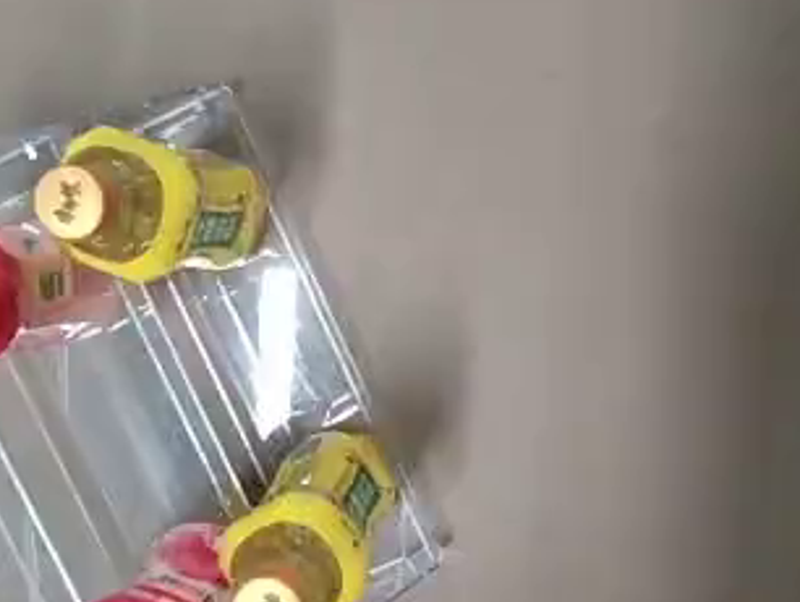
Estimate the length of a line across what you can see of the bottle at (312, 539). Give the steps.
Actual span ≈ 5.9 cm
Opposite edges: (267, 501), (365, 584)
Span in the image = √((365 − 267)² + (584 − 501)²) = 128 px
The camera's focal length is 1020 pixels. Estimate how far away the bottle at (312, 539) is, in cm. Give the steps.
Distance from the camera = focal length × actual span / span in the image = 1020 × 5.9 / 128 = 47.0 cm
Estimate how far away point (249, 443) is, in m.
0.63
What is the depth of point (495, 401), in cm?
61.6
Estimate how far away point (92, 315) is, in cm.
51.8
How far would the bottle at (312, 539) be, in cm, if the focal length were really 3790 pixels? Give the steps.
Distance from the camera = focal length × actual span / span in the image = 3790 × 5.9 / 128 = 174.7 cm
